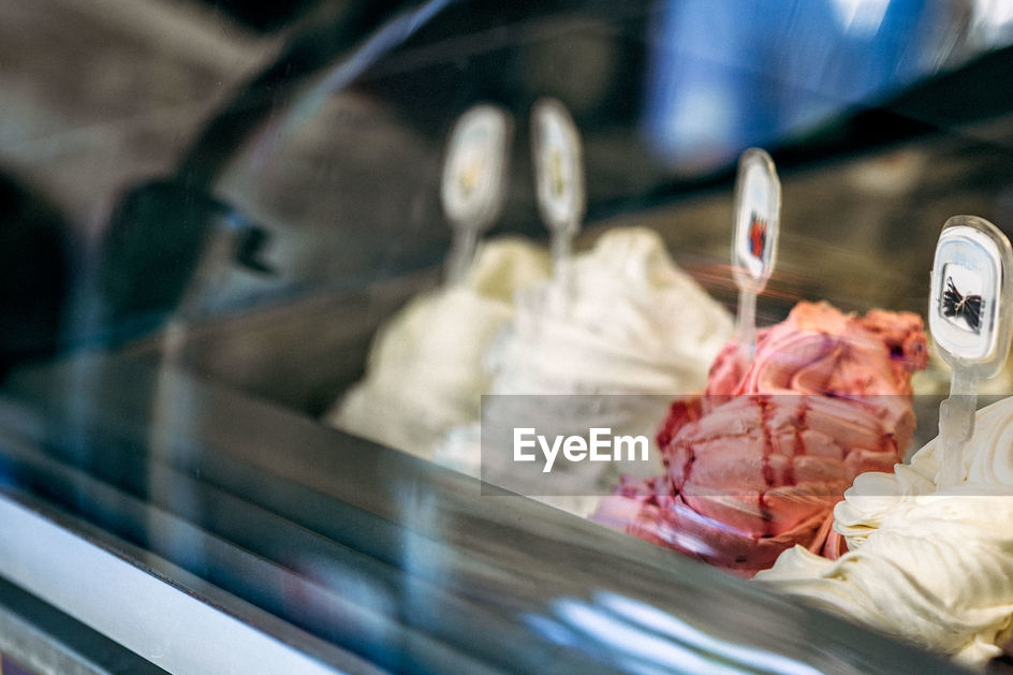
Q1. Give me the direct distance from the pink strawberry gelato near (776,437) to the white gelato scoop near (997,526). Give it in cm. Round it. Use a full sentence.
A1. The white gelato scoop near (997,526) lies at a distance from the pink strawberry gelato near (776,437) of about 10 cm.

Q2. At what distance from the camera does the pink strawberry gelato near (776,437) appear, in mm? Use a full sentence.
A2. The pink strawberry gelato near (776,437) is at a depth of 582 mm.

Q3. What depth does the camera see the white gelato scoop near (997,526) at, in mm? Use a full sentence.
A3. From the viewpoint of this photo, the white gelato scoop near (997,526) is 529 mm away.

